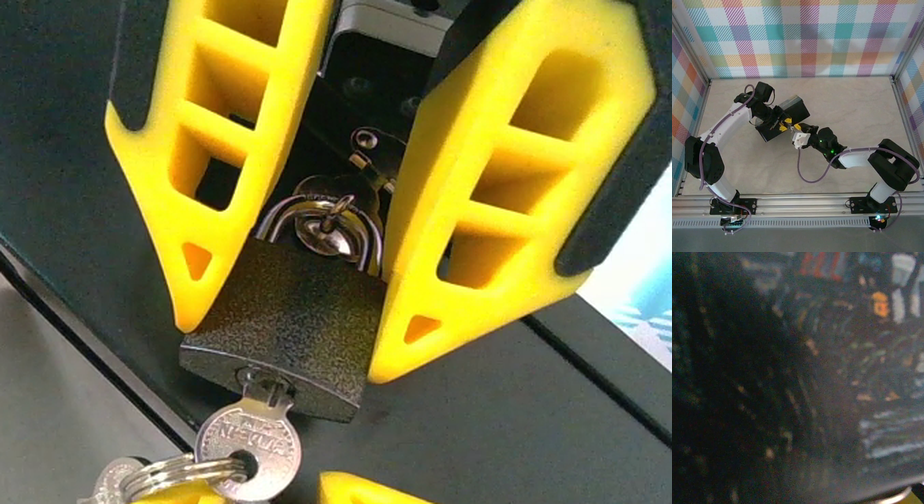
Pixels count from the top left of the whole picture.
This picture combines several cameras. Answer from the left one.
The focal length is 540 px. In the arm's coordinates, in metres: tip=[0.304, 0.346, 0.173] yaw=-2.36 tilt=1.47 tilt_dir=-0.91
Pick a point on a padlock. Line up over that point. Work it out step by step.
Padlock: at (280, 332)
Going straight down, the gripper lands at: (275, 502)
Gap right in the picture: about -0.018 m
Gap up in the picture: about 0.015 m
Picture right, in the arm's axes = (cos(yaw), sin(yaw)) = (cos(-2.36), sin(-2.36)) = (-0.710, -0.704)
Picture up, in the arm's axes = (-sin(yaw), cos(yaw)) = (0.704, -0.710)
Move = gap right * picture right + gap up * picture up = -0.018 * (-0.710, -0.704) + 0.015 * (0.704, -0.710) = (0.023, 0.002) m
New position = tip + move = (0.304, 0.346) + (0.023, 0.002) = (0.327, 0.348) m
Distance to move = sqrt(0.023^2 + 0.002^2) = 0.023 m
Lined up before moving (within 0.02 m)? 0.023 >= 0.02, so no
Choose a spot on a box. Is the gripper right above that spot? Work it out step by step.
Box: at (0, 121)
Going straight down, the gripper lands at: (275, 502)
Gap right in the picture: about -0.074 m
Gap up in the picture: about 0.065 m
Picture right, in the arm's axes = (cos(yaw), sin(yaw)) = (cos(-2.36), sin(-2.36)) = (-0.710, -0.704)
Picture up, in the arm's axes = (-sin(yaw), cos(yaw)) = (0.704, -0.710)
Move = gap right * picture right + gap up * picture up = -0.074 * (-0.710, -0.704) + 0.065 * (0.704, -0.710) = (0.098, 0.006) m
New position = tip + move = (0.304, 0.346) + (0.098, 0.006) = (0.402, 0.352) m
Distance to move = sqrt(0.098^2 + 0.006^2) = 0.098 m
Lined up (within 0.02 m)? 0.098 >= 0.02, so no
